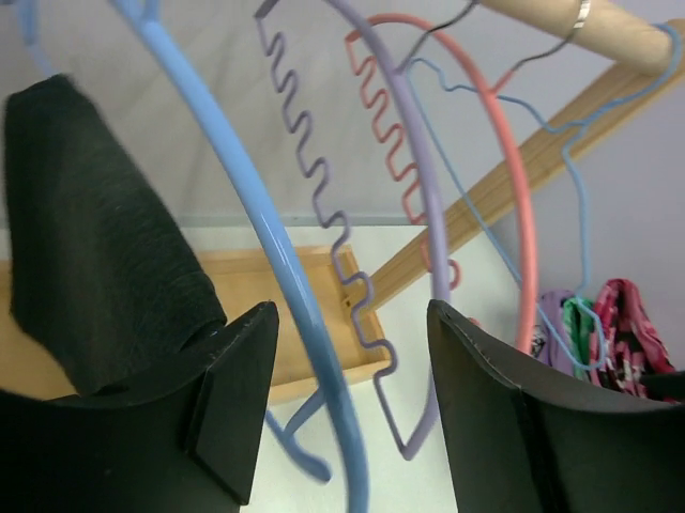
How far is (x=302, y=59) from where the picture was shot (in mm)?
533

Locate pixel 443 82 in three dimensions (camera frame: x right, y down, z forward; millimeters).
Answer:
(149, -273, 650)

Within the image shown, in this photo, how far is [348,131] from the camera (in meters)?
0.681

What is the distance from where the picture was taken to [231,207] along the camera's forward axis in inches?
29.28

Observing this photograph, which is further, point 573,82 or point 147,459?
point 573,82

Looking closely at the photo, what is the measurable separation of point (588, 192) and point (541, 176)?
24.67 inches

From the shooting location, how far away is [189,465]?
0.245 ft

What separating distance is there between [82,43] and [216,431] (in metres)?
0.487

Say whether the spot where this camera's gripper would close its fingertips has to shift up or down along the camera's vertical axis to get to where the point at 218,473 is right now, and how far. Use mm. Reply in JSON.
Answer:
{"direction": "down", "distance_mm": 28}

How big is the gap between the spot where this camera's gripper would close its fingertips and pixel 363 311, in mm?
556

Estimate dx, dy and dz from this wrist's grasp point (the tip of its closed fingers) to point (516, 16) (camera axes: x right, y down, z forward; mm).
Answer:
(94, -155, 83)

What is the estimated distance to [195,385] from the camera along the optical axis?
7.9cm

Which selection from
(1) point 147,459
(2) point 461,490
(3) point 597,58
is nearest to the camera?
(1) point 147,459

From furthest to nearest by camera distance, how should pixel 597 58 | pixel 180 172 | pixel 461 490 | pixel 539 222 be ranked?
pixel 539 222
pixel 597 58
pixel 180 172
pixel 461 490

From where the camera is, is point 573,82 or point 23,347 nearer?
point 23,347

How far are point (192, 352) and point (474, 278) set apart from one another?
940mm

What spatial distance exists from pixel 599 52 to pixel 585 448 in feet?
1.069

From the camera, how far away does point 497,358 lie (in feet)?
0.311

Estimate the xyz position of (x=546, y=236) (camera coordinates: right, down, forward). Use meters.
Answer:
(0.490, -0.051, 1.028)

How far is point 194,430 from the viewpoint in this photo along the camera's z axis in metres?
0.076

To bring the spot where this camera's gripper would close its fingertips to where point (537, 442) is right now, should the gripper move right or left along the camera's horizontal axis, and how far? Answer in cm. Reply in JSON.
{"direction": "right", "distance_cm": 2.7}

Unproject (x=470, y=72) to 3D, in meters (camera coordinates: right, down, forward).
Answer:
(0.089, -0.136, 0.304)

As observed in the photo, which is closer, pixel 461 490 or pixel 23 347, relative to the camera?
pixel 461 490

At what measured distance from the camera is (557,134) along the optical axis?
397 millimetres

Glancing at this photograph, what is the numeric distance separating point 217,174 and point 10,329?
0.340 metres

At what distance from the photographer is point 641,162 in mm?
841

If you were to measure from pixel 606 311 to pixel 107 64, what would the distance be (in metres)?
0.812
